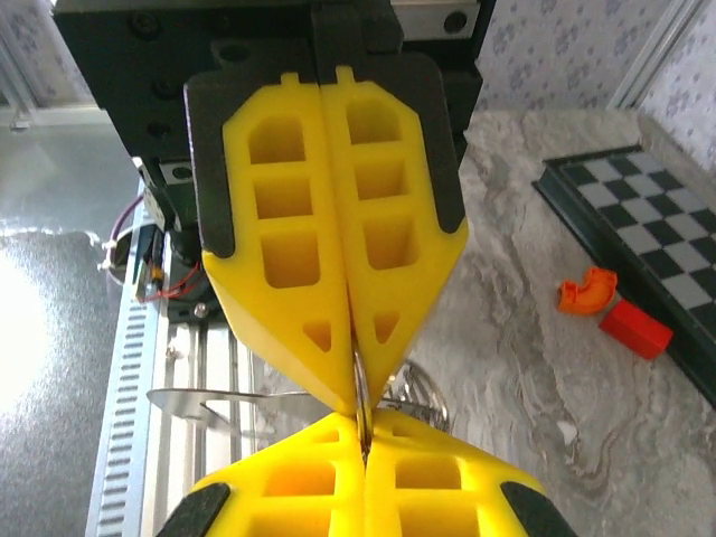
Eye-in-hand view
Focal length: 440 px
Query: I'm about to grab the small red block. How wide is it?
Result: About 3.9 cm, judging by the image.
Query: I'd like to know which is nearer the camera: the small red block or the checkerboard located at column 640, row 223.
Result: The small red block.
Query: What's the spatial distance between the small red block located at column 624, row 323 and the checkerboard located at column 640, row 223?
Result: Looks like 15.7 cm.
